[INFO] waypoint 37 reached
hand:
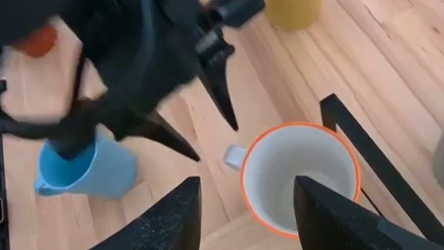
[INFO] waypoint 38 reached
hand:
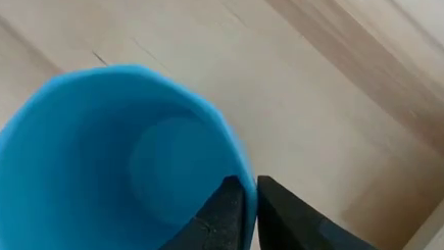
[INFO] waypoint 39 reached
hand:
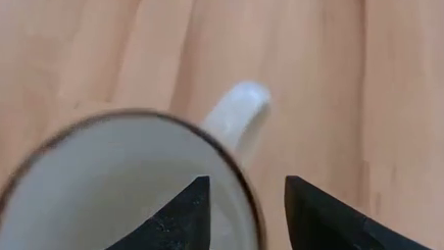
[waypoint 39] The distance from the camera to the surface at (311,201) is 85 millimetres.
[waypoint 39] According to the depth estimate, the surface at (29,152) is 243 millimetres from the camera.
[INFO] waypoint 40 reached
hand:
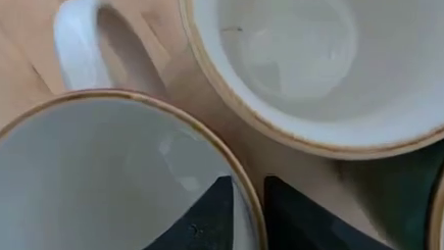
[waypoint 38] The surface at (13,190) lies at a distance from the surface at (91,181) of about 41 millimetres.
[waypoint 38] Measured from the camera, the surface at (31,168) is 107 millimetres away.
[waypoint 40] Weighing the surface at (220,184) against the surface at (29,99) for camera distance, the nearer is the surface at (220,184).
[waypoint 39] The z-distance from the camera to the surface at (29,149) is 244 millimetres.
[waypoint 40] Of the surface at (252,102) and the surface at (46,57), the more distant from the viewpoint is the surface at (46,57).
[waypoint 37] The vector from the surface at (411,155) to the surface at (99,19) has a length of 334 millimetres.
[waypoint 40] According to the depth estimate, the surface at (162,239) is 64 millimetres from the camera.
